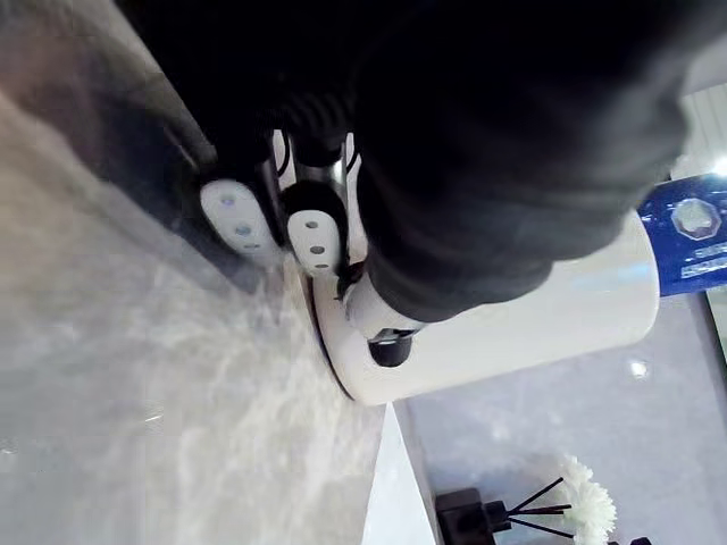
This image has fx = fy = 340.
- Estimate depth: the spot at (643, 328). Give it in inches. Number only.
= 4.8
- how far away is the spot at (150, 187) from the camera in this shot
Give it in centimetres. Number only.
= 6.5
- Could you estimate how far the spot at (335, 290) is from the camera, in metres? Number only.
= 0.128
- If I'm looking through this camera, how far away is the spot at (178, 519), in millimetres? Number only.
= 61
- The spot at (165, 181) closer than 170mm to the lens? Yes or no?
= Yes
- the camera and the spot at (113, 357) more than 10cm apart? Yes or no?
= No
